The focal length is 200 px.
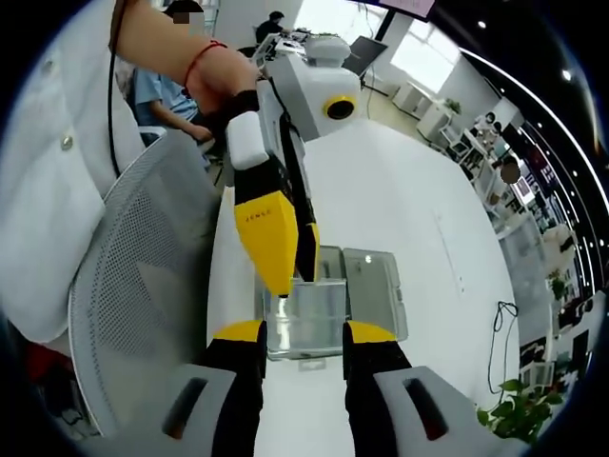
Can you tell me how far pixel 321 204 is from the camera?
0.40 m

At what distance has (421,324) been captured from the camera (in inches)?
12.84

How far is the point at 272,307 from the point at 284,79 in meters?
0.23

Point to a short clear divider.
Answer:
(307, 319)

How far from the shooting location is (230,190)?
352 millimetres

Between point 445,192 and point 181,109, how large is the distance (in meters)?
1.24

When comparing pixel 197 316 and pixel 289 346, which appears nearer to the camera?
pixel 289 346

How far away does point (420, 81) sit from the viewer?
10.748ft

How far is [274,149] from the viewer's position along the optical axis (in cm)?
9.8

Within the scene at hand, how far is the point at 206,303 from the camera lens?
0.871 feet

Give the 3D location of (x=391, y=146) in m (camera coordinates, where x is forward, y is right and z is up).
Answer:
(0.652, 0.321, 0.323)

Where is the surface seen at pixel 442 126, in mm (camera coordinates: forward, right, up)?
(2634, 2464, 1925)

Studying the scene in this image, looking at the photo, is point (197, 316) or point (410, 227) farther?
point (410, 227)

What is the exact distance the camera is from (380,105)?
10.597 ft

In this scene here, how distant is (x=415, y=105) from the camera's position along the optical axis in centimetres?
341.7

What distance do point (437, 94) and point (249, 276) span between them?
590.8 cm

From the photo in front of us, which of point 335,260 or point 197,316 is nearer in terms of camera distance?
point 197,316

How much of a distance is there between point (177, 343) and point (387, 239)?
422 millimetres
